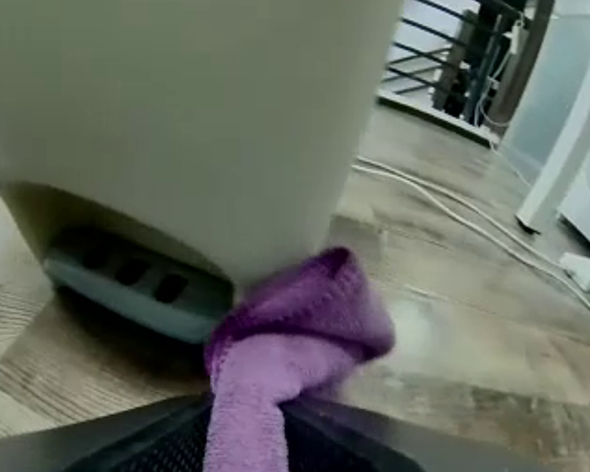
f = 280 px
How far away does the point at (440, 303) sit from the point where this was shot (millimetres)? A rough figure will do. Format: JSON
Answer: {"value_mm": 254}
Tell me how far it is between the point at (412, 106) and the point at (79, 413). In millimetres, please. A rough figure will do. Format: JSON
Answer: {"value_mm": 2199}
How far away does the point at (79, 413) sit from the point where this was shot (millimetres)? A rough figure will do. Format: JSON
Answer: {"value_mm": 102}
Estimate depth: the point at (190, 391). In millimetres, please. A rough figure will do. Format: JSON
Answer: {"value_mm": 134}
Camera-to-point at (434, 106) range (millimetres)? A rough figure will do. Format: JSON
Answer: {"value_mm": 3053}
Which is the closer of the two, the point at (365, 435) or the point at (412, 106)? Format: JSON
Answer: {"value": "point at (365, 435)"}
